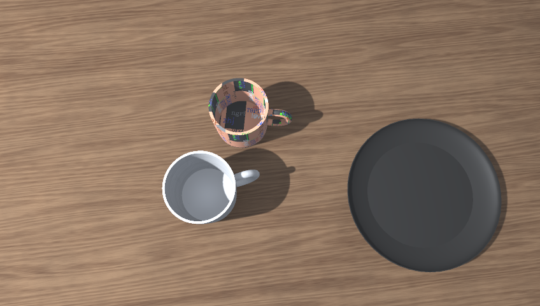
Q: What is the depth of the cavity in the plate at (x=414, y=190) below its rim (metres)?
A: 0.017
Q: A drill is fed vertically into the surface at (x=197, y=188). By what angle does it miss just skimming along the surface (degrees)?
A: 90
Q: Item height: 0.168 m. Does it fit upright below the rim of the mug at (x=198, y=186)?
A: nope
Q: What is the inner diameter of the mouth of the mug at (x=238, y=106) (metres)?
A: 0.073
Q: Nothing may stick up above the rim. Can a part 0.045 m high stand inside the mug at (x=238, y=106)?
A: yep
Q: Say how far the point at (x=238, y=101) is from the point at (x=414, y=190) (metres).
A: 0.299
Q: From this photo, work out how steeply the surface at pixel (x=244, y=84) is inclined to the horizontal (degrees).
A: 89
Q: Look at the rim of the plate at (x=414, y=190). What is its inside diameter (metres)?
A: 0.222
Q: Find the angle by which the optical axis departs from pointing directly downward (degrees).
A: 12
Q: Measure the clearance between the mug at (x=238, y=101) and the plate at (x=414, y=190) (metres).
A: 0.109
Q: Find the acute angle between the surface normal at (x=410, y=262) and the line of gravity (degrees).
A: 27
